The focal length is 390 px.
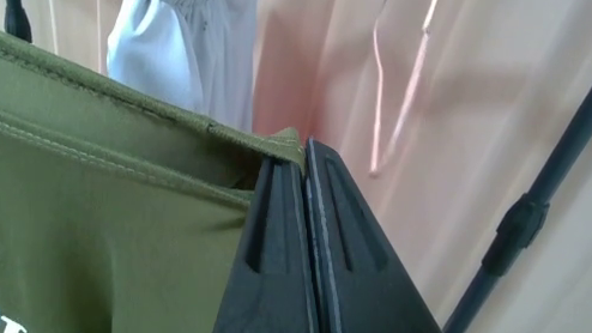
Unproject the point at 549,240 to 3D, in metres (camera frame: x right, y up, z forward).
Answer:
(0.470, -0.137, 0.737)

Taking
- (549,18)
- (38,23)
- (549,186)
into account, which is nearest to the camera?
(549,186)

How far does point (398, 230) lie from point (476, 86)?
32.2 centimetres

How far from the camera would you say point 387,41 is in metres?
0.67

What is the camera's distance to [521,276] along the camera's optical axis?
784mm

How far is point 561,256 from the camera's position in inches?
29.27

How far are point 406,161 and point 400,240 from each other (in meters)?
0.18

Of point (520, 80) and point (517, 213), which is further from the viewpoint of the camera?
point (520, 80)

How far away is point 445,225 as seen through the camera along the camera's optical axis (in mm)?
782

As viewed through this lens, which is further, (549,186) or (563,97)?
(563,97)

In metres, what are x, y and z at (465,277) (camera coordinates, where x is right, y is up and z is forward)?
(0.349, -0.229, 0.811)

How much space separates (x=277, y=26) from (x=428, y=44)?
10.44 inches

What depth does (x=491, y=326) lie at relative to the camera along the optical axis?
85.5 cm

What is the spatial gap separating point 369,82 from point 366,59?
0.04 m

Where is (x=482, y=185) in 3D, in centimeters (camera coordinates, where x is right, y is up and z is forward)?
(34.0, -3.4, 72.4)

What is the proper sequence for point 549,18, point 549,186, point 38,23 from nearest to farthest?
point 549,186
point 549,18
point 38,23

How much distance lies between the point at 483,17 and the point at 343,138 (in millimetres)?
309

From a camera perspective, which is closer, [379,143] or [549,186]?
[549,186]

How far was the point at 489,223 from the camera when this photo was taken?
0.75 m

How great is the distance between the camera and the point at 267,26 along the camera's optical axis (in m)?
0.72

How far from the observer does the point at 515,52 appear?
621 millimetres

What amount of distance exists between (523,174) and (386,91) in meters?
0.28

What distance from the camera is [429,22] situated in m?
0.64
